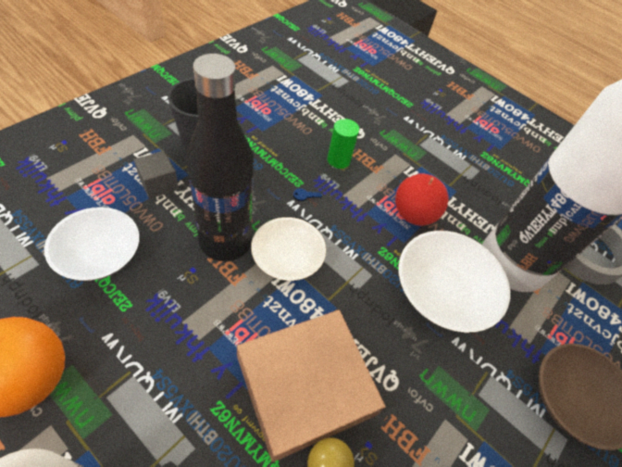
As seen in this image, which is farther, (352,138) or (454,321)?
(352,138)

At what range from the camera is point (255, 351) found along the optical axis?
41.5 cm

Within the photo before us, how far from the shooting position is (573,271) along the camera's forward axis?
1.806 feet

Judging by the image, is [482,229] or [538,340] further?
[482,229]

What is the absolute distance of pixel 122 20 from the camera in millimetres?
1940

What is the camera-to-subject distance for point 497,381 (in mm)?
461

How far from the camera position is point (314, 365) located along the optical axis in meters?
0.41

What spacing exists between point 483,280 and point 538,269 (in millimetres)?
60

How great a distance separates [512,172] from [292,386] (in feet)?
1.50

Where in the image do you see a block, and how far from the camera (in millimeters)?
(156, 174), 515 millimeters

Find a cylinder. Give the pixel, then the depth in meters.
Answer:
(342, 143), 0.568 meters

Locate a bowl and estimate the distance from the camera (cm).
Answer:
[454, 281], 52.0 cm

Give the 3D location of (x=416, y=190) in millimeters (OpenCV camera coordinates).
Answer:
(125, -51, 525)

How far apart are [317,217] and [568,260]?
28.6 centimetres

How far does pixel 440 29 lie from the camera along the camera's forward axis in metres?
2.25

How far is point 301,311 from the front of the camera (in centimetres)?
47.9

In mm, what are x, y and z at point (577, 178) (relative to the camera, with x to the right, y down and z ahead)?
(240, -50, 394)

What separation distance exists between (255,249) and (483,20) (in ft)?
7.88

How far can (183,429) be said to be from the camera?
1.315ft

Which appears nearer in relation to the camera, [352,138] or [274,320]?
[274,320]
